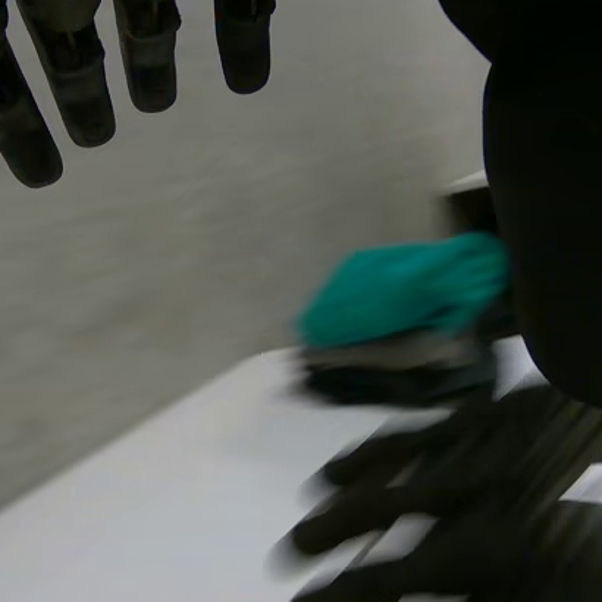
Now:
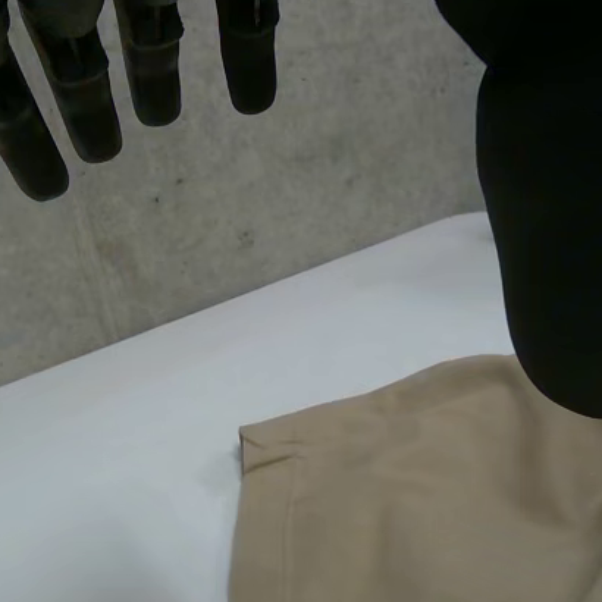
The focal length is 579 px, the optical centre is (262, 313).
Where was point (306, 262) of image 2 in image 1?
[106, 435]
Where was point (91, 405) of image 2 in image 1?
out of view
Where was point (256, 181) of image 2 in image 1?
[38, 362]
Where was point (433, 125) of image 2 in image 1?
[222, 273]
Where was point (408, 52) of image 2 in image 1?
[187, 209]
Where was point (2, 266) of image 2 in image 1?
out of view
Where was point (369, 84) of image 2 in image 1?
[151, 244]
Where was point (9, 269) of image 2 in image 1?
out of view
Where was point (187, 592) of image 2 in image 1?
out of view
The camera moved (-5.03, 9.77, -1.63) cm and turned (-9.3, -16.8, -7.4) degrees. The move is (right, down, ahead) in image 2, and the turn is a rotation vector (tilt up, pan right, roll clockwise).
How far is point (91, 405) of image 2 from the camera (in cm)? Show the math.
Same point in image 1: out of view, so can't triangulate
Estimated depth ≈ 51.9 cm
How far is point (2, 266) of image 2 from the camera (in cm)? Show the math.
Same point in image 1: out of view, so can't triangulate
Estimated depth ≈ 62.7 cm
